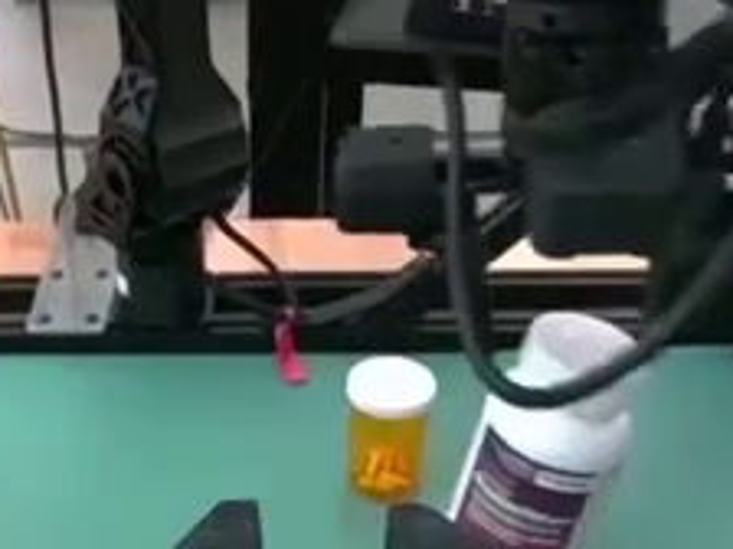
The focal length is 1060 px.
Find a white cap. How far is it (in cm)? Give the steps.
Location: (391, 383)
Opposite edges: (348, 387), (436, 387)
Apparent size = 436 − 348 = 88 px
Physical size ≈ 4.5 cm
Distance = focal length × physical size / apparent size = 1060 × 4.5 / 88 = 54.2 cm
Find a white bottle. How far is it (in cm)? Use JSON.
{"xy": [541, 455], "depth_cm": 44.5}
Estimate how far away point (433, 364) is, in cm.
65.5
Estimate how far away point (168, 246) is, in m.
0.647
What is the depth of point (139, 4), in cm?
55.5
